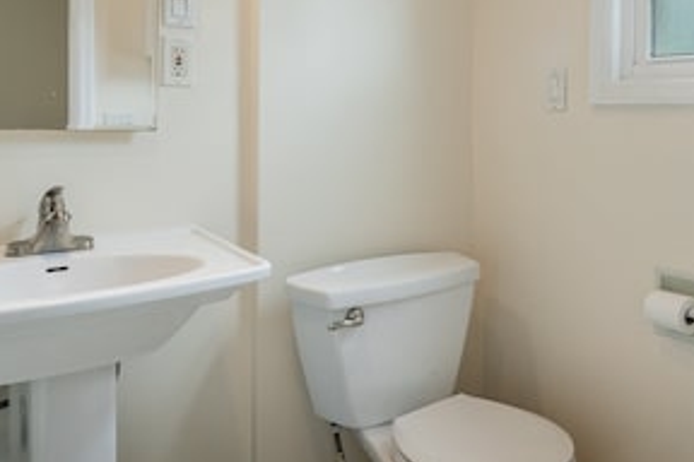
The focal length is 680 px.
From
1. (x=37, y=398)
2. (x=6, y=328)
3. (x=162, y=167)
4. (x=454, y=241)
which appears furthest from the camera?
(x=454, y=241)

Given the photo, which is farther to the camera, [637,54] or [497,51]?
[497,51]

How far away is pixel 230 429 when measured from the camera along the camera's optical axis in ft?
6.17

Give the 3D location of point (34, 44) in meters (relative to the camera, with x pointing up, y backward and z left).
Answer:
(0.41, -1.56, 0.65)

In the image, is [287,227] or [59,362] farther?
[287,227]

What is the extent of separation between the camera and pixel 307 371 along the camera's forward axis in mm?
1846

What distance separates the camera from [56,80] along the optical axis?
159 cm

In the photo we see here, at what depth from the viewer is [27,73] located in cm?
156

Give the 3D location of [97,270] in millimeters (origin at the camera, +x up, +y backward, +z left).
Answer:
(-65, -1540, 486)

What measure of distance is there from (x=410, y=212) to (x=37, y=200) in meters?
0.93

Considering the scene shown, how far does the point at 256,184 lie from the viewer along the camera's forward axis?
1778mm

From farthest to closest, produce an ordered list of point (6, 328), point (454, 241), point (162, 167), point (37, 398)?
point (454, 241)
point (162, 167)
point (37, 398)
point (6, 328)

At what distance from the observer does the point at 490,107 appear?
200 cm

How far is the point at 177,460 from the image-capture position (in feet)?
6.03

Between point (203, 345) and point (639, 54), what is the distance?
1.30 meters

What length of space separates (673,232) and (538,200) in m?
0.44

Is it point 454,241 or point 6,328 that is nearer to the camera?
point 6,328

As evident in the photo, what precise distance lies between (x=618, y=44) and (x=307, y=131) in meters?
0.84

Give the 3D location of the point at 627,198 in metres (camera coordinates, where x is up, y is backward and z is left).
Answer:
(0.08, -1.59, -0.70)

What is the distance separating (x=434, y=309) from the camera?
1.81m

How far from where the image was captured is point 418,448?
1.58 metres

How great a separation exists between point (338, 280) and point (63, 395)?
615 mm

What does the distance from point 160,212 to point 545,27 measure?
1.09 meters
